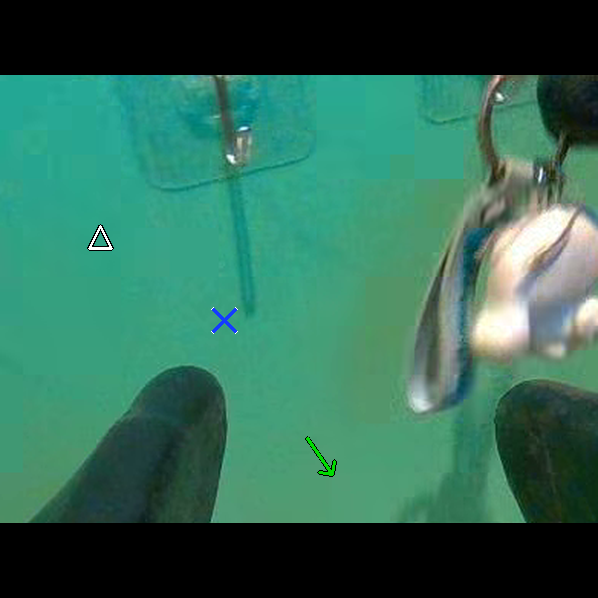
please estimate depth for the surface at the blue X 0.197 m
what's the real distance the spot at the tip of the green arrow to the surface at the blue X 0.078 m
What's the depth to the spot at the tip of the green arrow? 0.232 m
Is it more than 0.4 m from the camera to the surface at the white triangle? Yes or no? no
